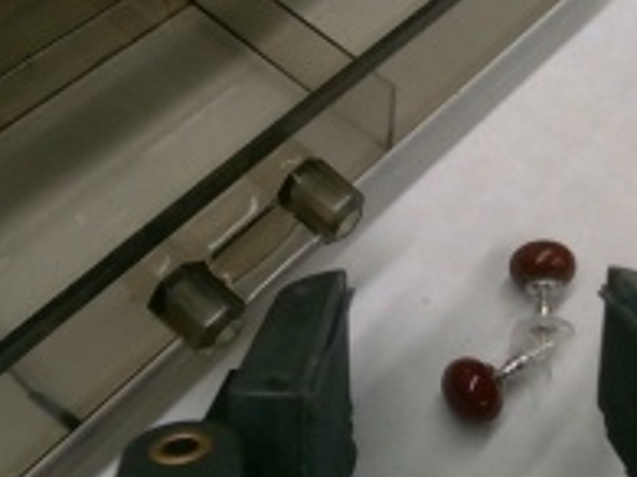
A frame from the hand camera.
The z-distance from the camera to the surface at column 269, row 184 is 10.6 cm.
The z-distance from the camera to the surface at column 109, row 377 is 10.7 cm.
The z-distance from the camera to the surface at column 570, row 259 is 11.6 cm.
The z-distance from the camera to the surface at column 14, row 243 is 12.9 cm.
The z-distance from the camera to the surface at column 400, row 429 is 11.2 cm.
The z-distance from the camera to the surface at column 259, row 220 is 11.0 cm.
